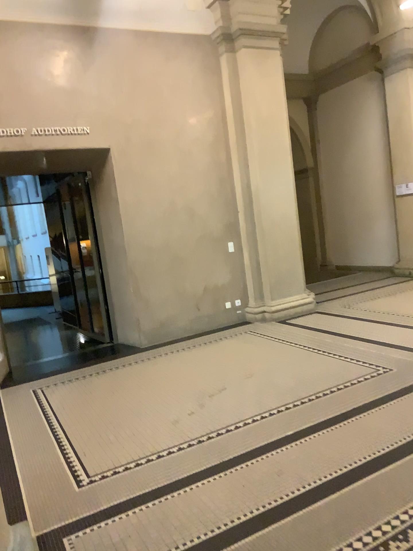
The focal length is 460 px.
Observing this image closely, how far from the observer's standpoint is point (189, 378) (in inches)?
188

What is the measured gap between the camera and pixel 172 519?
2.46 m

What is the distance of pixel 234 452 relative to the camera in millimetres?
3115

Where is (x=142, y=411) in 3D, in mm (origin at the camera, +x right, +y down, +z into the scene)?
(-566, 1259, 4066)

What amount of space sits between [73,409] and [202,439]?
1542 mm

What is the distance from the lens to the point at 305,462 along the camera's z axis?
9.34 feet

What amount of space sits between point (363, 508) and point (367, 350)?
2666 millimetres

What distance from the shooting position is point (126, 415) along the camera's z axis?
13.1 ft

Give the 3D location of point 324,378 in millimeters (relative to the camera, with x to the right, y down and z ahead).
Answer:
(1105, 1013, 4234)

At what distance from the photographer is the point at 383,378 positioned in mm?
4062

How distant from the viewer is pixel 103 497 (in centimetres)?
277

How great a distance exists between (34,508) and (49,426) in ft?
4.17

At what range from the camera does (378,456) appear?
2.83 metres

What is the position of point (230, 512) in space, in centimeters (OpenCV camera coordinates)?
(13, 130, 245)

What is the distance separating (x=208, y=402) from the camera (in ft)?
13.3
